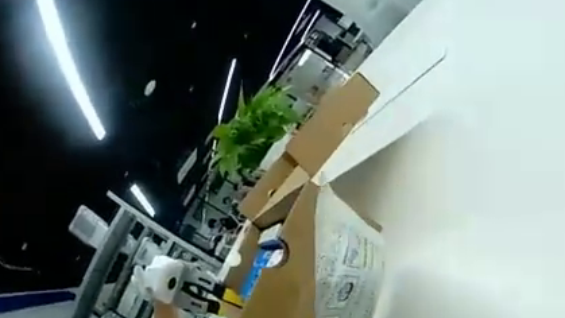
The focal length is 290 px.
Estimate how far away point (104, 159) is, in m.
2.856
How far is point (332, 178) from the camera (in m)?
0.557
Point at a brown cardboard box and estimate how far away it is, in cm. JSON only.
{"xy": [344, 105], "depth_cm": 29.4}
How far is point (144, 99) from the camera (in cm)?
303.3
